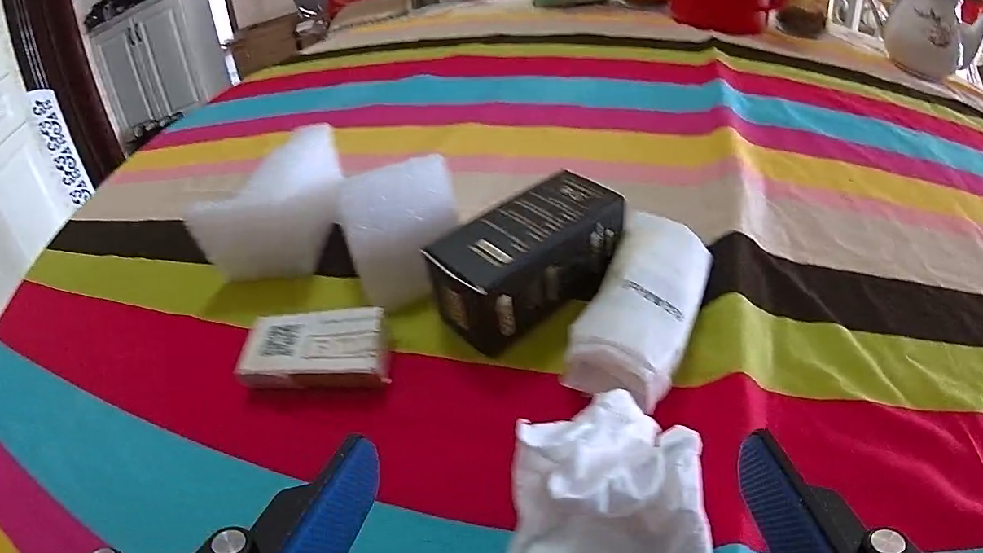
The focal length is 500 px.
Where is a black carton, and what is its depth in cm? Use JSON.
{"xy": [524, 267], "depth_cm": 18.8}
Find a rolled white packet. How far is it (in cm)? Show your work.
Location: (642, 308)
Opposite edges: (596, 294), (691, 331)
Apparent span = sqrt((691 - 596)^2 + (331 - 294)^2) = 102 px
Physical span: about 4.0 cm
Depth = focal length * physical span / apparent span = 500 * 4.0 / 102 = 19.6 cm
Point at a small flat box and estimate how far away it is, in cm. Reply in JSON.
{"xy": [317, 348], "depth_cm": 18.7}
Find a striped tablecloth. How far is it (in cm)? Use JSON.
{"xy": [923, 194], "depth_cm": 29.5}
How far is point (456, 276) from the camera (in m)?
0.184
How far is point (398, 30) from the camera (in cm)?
61.3
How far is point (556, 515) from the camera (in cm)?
13.0
